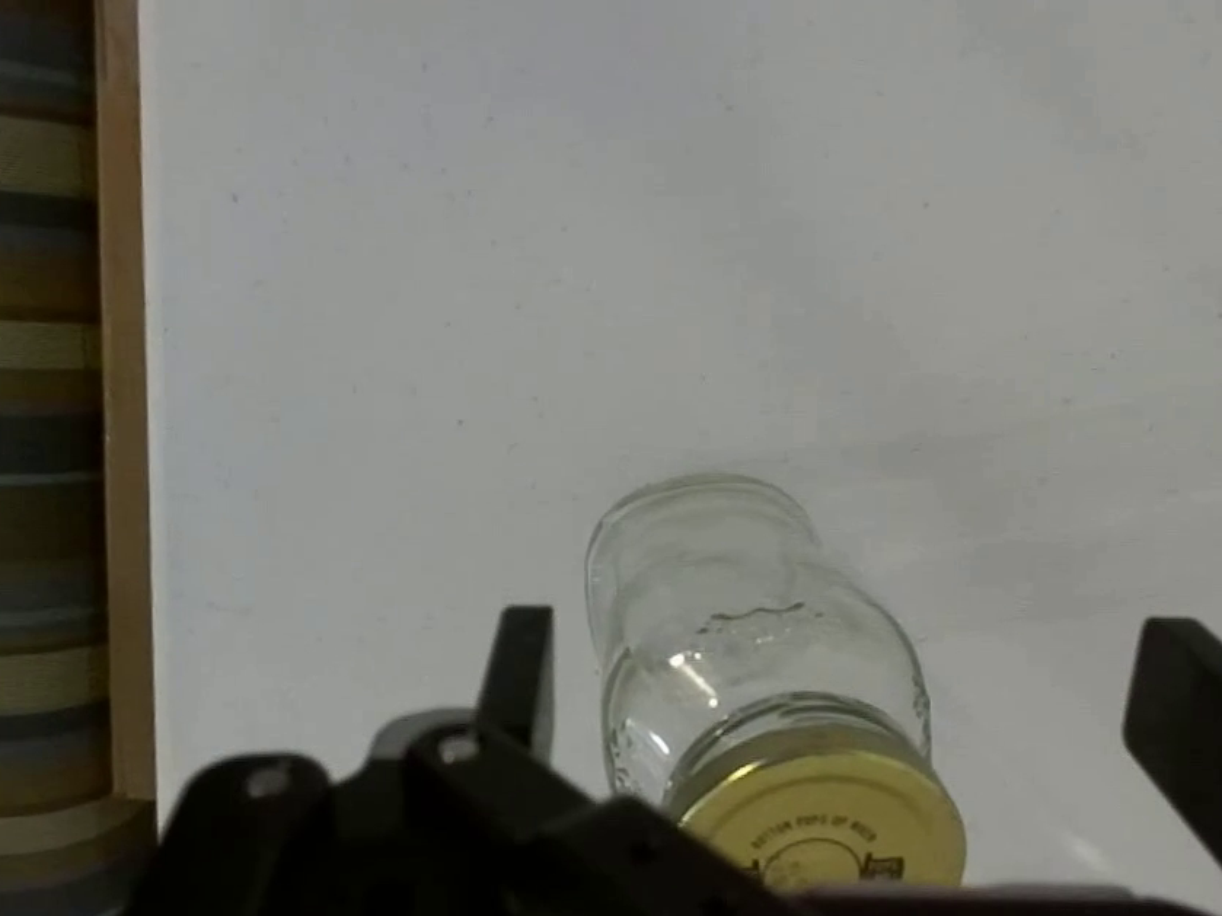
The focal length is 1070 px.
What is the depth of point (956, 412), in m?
0.38
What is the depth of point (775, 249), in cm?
35.7
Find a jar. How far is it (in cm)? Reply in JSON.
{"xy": [766, 711], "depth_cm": 22.9}
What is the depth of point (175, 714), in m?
0.39
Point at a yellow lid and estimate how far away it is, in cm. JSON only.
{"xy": [819, 803], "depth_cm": 21.7}
